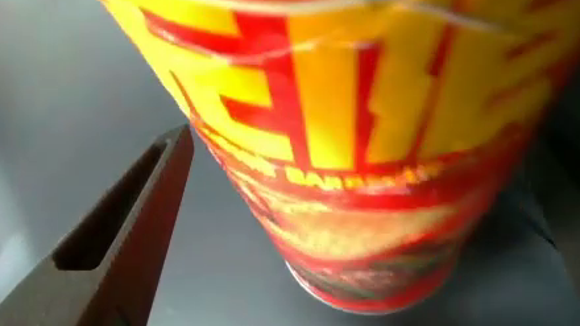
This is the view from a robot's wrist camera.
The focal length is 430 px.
(1) Please identify which of the surface at (28, 194) and the surface at (430, 124) is nearest the camera. Reply in plain English.
Solution: That would be the surface at (430, 124).
(2) Is the surface at (16, 217) at less than 3.8 in from the camera?
Solution: no
(3) I'd like to know the distance between the surface at (232, 123) and the surface at (16, 217). Reply in plain English.
Solution: Best guess: 7.2 in.
(4) nearer the camera? the surface at (161, 231) or the surface at (81, 159)
Reply in plain English.
Solution: It looks like the surface at (161, 231) is nearer.
(5) Check whether the surface at (79, 8) lies at a greater depth than the surface at (232, 123).
Solution: yes
(6) Could you tell me how far apart the surface at (28, 194) and the surface at (79, 8) really are? Reply in plain English.
Solution: roughly 4.7 in
(7) What's the distance between the surface at (430, 124) and the surface at (81, 159)? Reply in plain English.
Solution: roughly 7.7 in
